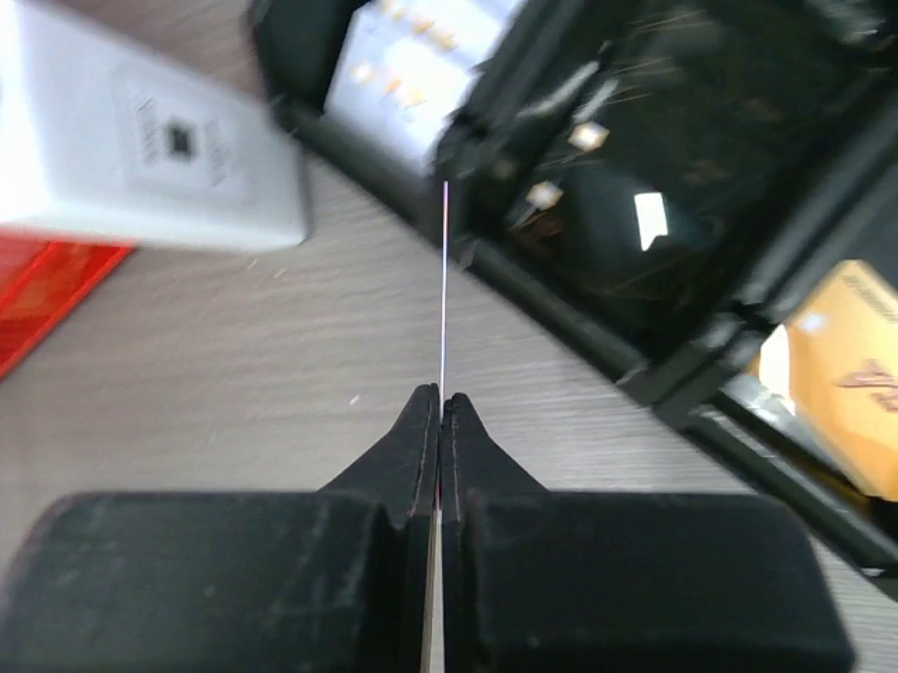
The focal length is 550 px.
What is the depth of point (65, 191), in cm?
18.6
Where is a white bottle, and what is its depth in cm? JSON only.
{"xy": [126, 147], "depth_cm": 20.8}
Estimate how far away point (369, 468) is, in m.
0.090
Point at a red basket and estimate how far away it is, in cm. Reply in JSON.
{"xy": [48, 276], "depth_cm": 33.0}
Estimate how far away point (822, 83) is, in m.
0.221
